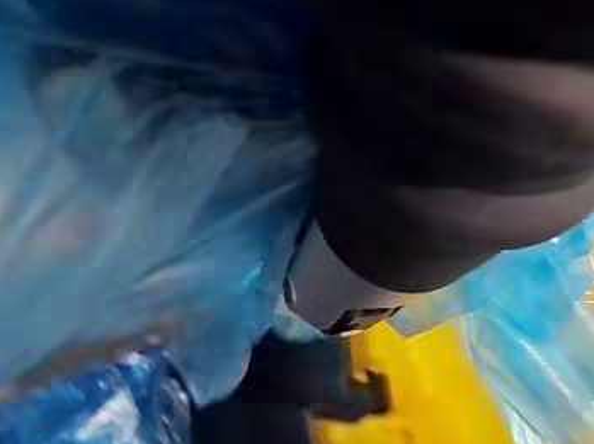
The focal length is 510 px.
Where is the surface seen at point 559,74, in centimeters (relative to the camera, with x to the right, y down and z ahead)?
(4.1, -2.3, 7.9)

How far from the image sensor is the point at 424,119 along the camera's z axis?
0.09 m

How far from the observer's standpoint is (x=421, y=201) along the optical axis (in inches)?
4.33

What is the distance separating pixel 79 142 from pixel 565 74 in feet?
0.36

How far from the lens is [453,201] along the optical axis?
0.353 ft

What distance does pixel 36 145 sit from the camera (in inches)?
5.26

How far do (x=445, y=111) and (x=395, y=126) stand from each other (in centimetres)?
1.3

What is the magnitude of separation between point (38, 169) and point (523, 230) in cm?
11.8

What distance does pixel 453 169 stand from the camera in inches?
3.92

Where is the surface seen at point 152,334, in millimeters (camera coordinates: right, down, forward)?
(-45, 36, 167)

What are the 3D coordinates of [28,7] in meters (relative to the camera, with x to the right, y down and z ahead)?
(-0.059, -0.047, 0.119)

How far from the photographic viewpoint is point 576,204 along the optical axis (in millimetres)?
98

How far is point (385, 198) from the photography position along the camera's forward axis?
0.11 m

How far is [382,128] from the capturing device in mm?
103

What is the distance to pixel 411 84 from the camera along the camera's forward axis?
0.295 ft
